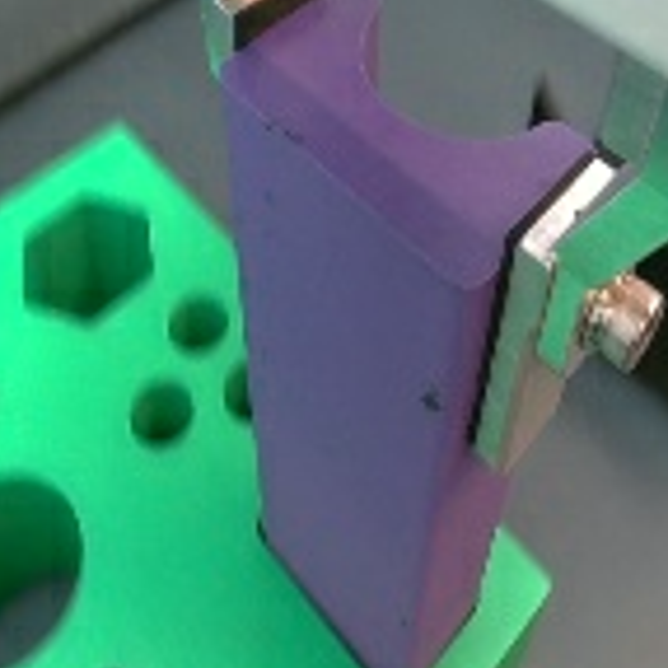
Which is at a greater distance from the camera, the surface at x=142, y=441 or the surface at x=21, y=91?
surface at x=21, y=91
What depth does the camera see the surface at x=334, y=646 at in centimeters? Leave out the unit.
21.0
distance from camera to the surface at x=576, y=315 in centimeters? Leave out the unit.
11.1
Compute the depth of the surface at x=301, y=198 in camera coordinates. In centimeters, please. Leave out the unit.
13.1
